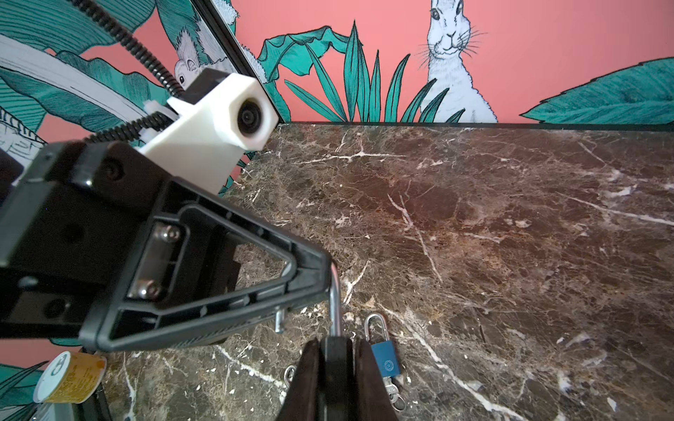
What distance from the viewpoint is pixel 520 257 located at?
0.288m

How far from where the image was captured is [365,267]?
0.364 m

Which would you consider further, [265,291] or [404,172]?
[404,172]

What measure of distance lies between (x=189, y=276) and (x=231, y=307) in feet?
0.092

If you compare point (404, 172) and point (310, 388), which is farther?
point (404, 172)

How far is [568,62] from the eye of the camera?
0.331 metres

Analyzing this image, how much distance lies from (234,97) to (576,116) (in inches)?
19.77

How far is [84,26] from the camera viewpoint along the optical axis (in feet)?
1.442

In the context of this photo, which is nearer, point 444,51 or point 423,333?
point 423,333

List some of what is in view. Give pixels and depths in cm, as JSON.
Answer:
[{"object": "shackle", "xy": [335, 306], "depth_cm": 9.1}, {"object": "black padlock", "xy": [335, 360], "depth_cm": 7.9}]

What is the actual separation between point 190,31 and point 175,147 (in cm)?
64.8

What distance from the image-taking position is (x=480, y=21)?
34.7 cm

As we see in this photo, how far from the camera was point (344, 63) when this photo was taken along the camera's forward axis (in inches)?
20.23

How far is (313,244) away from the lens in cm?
9.4

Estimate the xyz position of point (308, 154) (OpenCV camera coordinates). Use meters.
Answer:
(-0.065, -0.151, 0.593)

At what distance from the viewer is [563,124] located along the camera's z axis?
365 mm

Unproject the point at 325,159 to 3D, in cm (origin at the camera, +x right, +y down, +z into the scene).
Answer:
(-2.0, -12.8, 55.3)

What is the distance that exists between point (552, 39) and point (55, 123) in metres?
0.824
